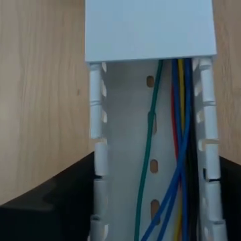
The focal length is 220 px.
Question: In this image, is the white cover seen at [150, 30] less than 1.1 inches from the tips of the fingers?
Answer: no

